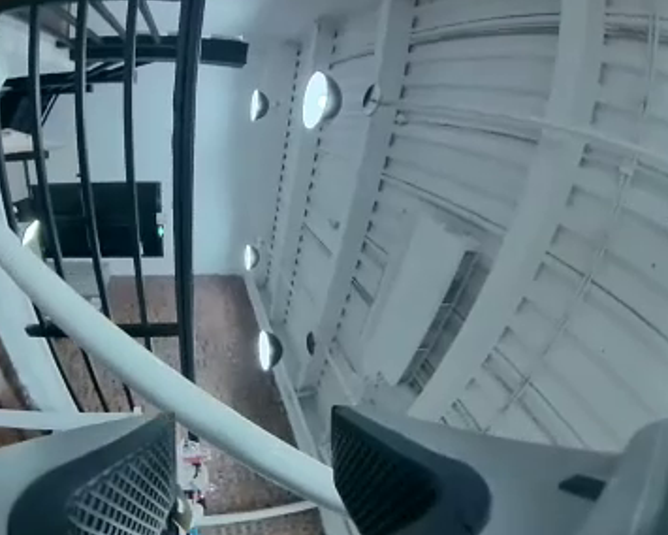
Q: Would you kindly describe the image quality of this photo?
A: The photo is rather soft and low in detail, with a cool bluish tint and wide-angle distortion.
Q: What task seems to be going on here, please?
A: No clear task; the gripper isn't visibly holding anything.
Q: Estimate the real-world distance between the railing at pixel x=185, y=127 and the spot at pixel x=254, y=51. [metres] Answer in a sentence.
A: The distance separating the railing at pixel x=185, y=127 and the spot at pixel x=254, y=51 is roughly 4.96 meters.
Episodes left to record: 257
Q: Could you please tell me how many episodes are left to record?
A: There are 257 episodes left to record.
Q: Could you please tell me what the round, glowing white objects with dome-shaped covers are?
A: They are dome-shaped lamps hanging from the ceiling.
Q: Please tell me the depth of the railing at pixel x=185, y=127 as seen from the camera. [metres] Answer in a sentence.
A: The railing at pixel x=185, y=127 appears at a camera distance of 0.83 meters.
